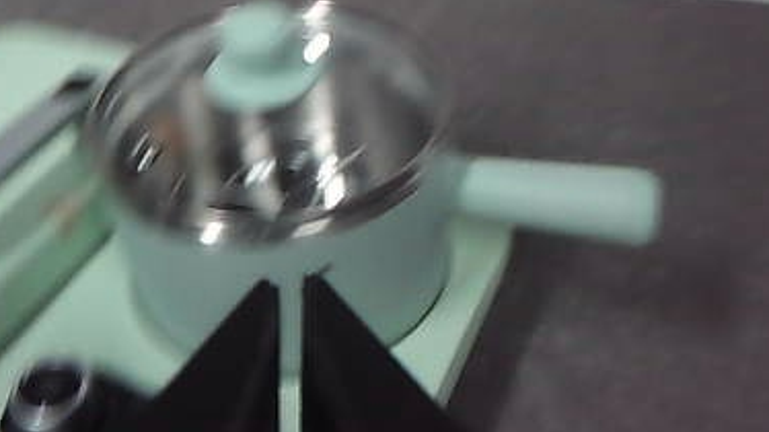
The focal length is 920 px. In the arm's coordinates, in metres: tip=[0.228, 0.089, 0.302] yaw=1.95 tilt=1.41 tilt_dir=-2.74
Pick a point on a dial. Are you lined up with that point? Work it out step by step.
Dial: pixel (48, 404)
Going straight down, the gripper lands: below the image
Error right in the image ≈ -0.122 m
Error up in the image ≈ 0.162 m
Image right, in the arm's axes = (cos(yaw), sin(yaw)) = (cos(1.95), sin(1.95)) = (-0.370, 0.929)
Image up, in the arm's axes = (-sin(yaw), cos(yaw)) = (-0.929, -0.370)
Move = error right × image right + error up × image up = -0.122 × (-0.370, 0.929) + 0.162 × (-0.929, -0.370) = (-0.105, -0.173) m
New position = tip + move = (0.228, 0.089) + (-0.105, -0.173) = (0.123, -0.084) m
Distance to move = √((-0.105)² + (-0.173)²) = 0.202 m
Lined up (within 0.02 m)? 0.202 ≥ 0.02, so no
